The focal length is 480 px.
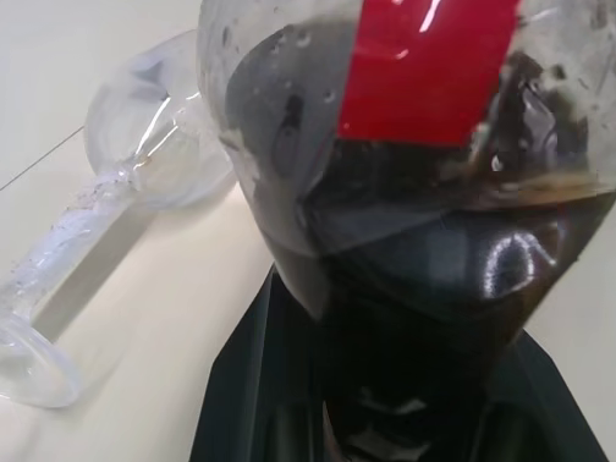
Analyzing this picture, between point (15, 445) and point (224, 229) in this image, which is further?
point (224, 229)

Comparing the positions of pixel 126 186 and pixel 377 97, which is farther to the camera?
pixel 126 186

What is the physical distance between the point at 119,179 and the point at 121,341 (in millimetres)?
66

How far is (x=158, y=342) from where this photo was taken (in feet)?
0.617

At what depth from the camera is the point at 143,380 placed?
177mm

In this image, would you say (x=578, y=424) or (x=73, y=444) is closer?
(x=578, y=424)

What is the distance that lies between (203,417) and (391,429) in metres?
0.025

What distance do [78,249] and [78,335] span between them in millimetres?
35

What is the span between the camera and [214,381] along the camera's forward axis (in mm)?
65

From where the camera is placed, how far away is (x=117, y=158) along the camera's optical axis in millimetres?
208

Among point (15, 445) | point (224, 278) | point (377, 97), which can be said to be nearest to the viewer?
point (377, 97)

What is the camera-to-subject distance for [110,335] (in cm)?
19.0

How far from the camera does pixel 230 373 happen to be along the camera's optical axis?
0.065 metres

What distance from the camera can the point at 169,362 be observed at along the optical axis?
18.2 cm

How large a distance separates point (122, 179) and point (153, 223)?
1.51 inches

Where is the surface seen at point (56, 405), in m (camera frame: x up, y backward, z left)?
(-0.060, -0.169, 0.086)

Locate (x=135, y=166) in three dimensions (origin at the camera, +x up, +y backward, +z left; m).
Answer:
(0.027, -0.206, 0.073)

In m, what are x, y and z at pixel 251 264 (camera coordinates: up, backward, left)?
(-0.015, -0.217, 0.025)

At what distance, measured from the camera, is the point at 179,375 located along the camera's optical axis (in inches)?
7.02

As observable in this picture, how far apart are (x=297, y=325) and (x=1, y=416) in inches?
5.92

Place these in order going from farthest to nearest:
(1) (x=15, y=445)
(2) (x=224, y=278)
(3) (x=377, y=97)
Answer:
(2) (x=224, y=278)
(1) (x=15, y=445)
(3) (x=377, y=97)

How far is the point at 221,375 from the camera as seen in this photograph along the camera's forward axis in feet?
0.214

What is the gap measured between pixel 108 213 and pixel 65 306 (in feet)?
0.140
